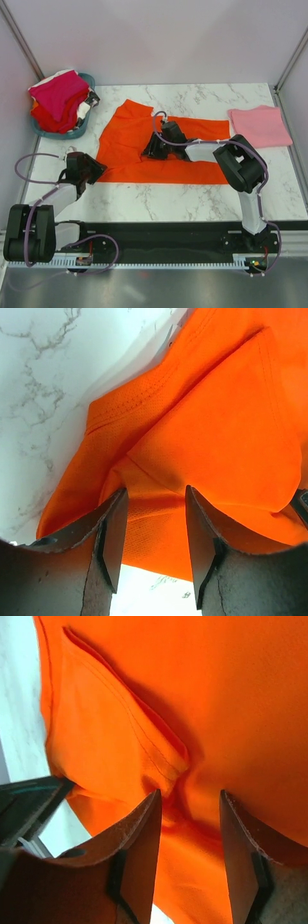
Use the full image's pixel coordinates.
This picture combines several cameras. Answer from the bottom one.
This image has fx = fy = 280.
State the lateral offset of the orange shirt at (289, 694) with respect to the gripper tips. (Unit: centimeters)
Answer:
right: 3.9 cm
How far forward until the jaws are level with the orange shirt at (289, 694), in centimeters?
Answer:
about 1.0 cm
